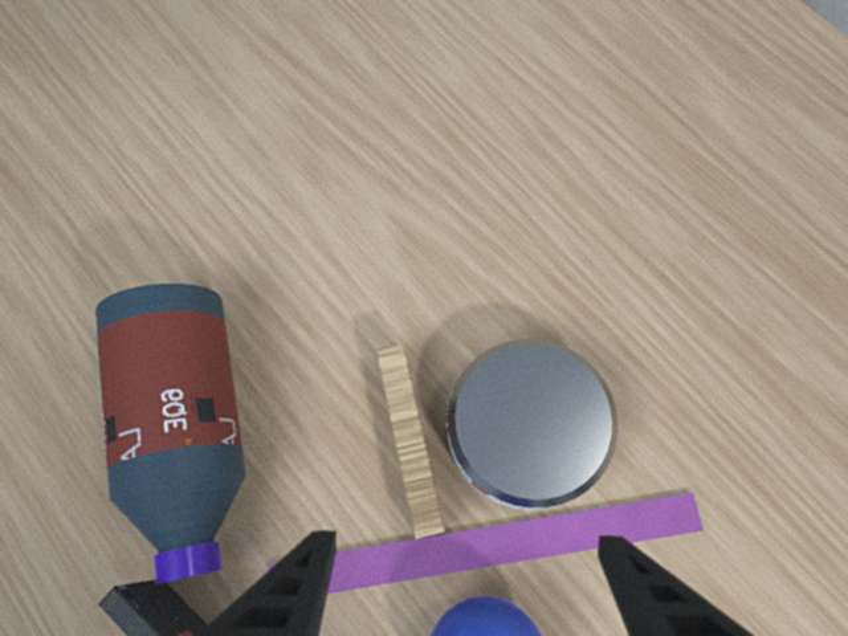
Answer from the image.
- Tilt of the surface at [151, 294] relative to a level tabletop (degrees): 14 deg
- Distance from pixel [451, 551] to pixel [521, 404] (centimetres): 8.5 centimetres
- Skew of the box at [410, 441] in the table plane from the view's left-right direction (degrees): 77 deg
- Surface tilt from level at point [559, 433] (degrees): 0 deg
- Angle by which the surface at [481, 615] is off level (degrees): 53 deg
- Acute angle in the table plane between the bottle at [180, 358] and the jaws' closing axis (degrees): 77 deg
